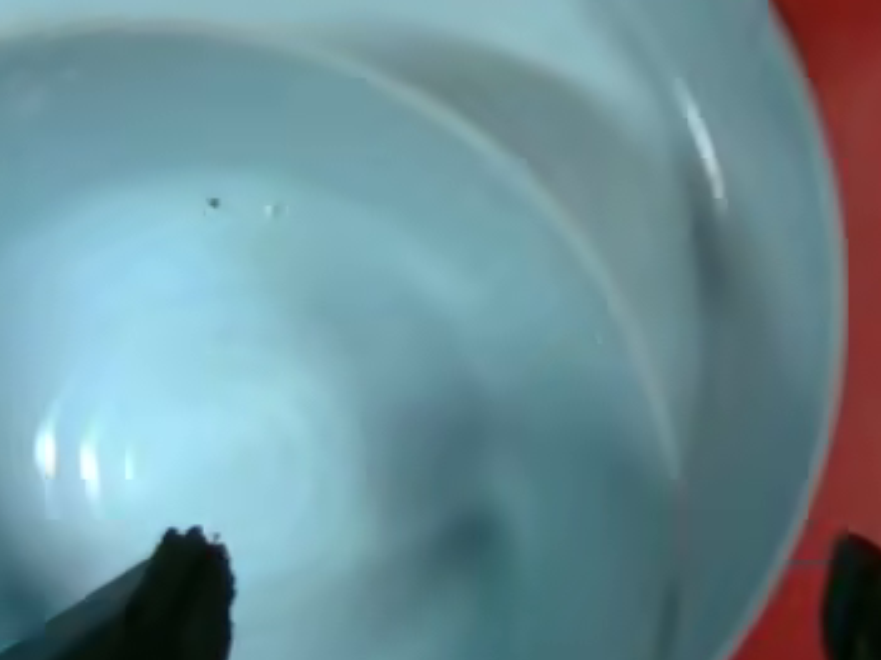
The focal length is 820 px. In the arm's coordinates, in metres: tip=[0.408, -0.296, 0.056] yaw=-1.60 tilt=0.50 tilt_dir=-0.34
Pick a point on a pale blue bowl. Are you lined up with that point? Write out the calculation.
Pale blue bowl: pixel (279, 314)
Spot straight below the gripper: (476, 485)
Error right in the image ≈ -0.034 m
Error up in the image ≈ 0.030 m
Image right, in the arm's axes = (cos(yaw), sin(yaw)) = (cos(-1.60), sin(-1.60)) = (-0.029, -1.000)
Image up, in the arm's axes = (-sin(yaw), cos(yaw)) = (1.000, -0.029)
Move = error right × image right + error up × image up = -0.034 × (-0.029, -1.000) + 0.030 × (1.000, -0.029) = (0.031, 0.033) m
New position = tip + move = (0.408, -0.296) + (0.031, 0.033) = (0.439, -0.263) m
Distance to move = √(0.031² + 0.033²) = 0.045 m
Lined up (within 0.02 m)? 0.045 ≥ 0.02, so no
